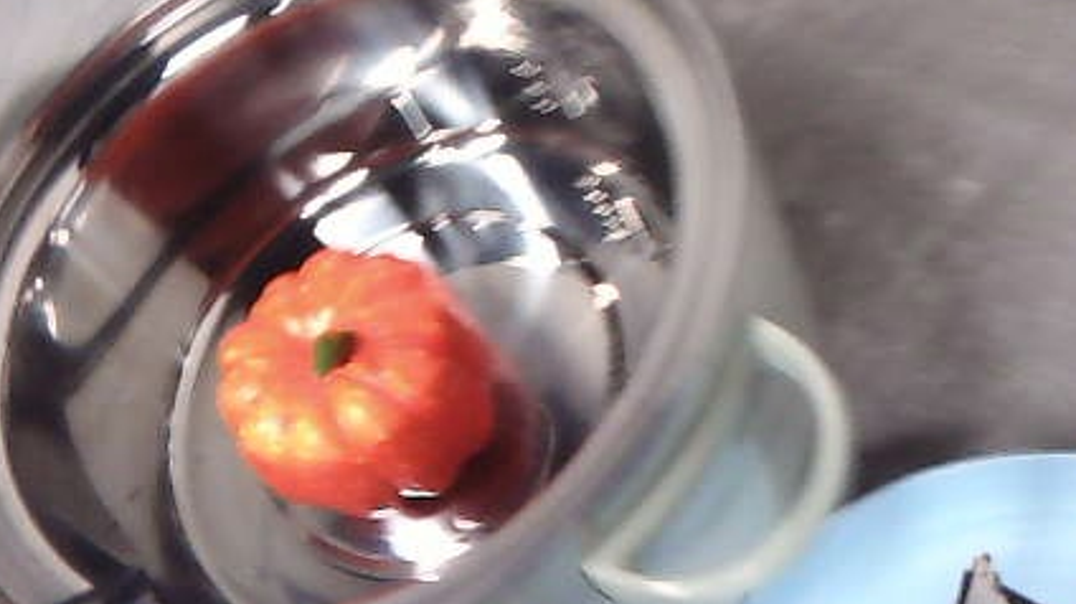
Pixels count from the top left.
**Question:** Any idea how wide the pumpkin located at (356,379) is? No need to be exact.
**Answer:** roughly 73mm

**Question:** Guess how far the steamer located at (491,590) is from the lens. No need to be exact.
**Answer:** That's 239mm.

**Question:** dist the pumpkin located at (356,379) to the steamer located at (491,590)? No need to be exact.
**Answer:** It comes to 98mm.

